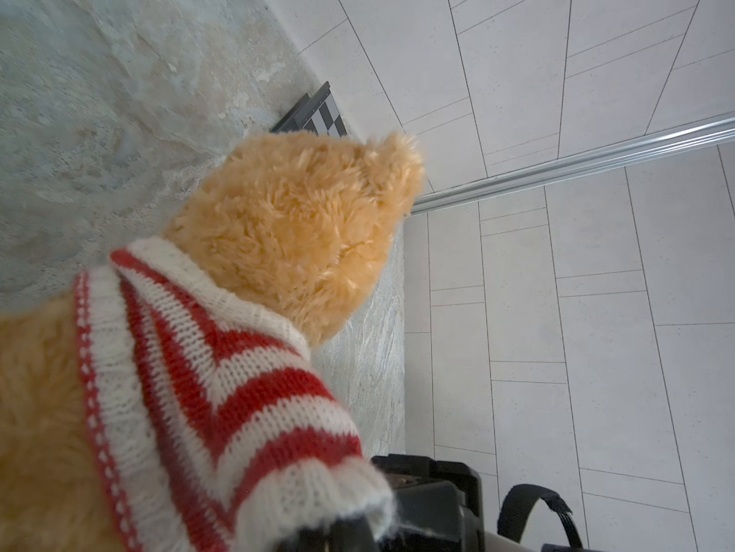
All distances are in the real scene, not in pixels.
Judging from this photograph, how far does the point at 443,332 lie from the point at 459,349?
0.169ft

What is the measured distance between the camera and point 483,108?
605 millimetres

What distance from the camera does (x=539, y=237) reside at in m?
0.737

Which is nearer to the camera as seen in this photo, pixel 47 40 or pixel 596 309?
pixel 47 40

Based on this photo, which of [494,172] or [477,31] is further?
[494,172]

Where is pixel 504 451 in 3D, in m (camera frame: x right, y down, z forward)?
(0.273, 0.336, 0.653)

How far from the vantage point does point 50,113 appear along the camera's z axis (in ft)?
0.575

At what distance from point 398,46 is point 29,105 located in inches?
18.31

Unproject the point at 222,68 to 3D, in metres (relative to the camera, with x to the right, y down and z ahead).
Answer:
(-0.153, -0.201, 0.314)

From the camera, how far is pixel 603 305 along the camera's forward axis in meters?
0.659

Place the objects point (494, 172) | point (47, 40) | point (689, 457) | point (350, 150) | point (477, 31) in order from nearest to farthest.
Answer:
point (350, 150), point (47, 40), point (477, 31), point (689, 457), point (494, 172)

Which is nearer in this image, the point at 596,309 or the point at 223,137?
the point at 223,137

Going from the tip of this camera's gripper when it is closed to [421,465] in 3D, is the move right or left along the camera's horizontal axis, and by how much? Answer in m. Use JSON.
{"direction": "right", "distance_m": 0.042}

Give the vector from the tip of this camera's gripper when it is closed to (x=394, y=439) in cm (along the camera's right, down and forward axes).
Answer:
(6.5, 25.1, 52.4)

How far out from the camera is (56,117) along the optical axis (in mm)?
177

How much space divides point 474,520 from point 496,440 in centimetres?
61.2

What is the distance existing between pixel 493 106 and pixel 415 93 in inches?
5.73

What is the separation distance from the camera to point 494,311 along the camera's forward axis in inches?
28.80

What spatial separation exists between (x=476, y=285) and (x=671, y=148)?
0.402 meters

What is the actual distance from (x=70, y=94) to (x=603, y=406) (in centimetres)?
83.0

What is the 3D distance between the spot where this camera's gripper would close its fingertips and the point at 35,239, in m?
0.212

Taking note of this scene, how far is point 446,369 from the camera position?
0.738 m

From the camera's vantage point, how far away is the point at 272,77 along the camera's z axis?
1.276 ft

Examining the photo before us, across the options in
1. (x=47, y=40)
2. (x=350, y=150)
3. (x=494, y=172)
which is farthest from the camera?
(x=494, y=172)

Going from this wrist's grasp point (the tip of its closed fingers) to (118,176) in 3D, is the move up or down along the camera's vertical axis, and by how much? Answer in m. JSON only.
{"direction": "up", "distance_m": 0.124}

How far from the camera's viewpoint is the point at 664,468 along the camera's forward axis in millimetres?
565

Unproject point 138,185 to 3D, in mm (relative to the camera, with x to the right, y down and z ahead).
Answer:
(-177, -66, 219)
